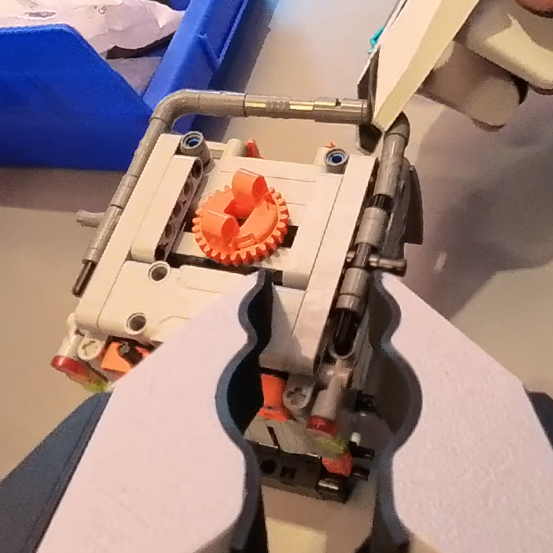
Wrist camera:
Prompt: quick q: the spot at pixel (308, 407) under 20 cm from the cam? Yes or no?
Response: yes

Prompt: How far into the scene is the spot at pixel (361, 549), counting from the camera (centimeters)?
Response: 20.1 cm or so.

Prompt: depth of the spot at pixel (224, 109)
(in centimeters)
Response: It's about 19.6 cm away.

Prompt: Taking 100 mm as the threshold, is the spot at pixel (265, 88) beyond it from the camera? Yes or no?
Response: yes

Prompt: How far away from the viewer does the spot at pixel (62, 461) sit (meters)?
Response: Approximately 0.081 m.

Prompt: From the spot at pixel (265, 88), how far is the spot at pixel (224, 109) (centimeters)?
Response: Around 17.8 cm, point to point.

